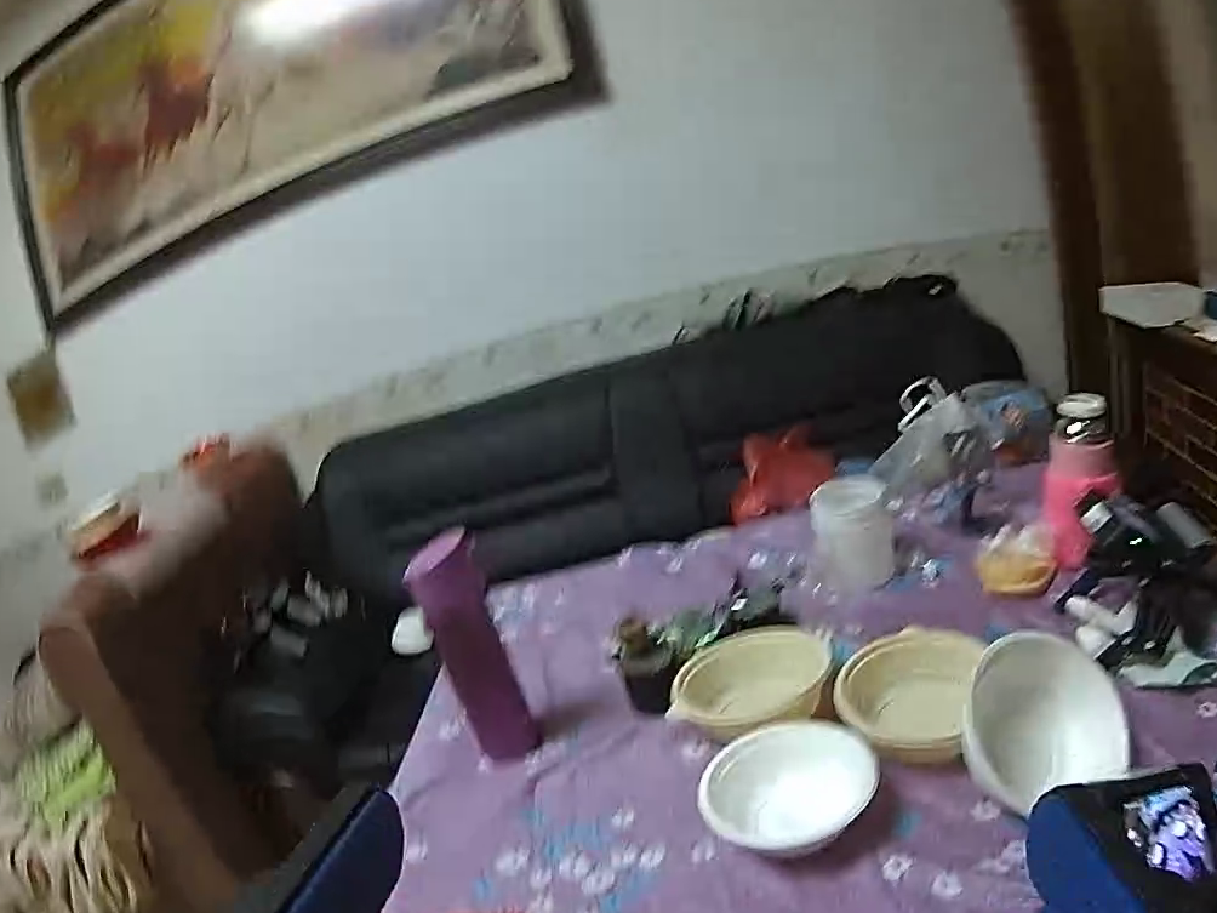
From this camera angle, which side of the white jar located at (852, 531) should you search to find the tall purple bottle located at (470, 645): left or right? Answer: left
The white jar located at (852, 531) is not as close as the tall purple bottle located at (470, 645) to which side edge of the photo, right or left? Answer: left
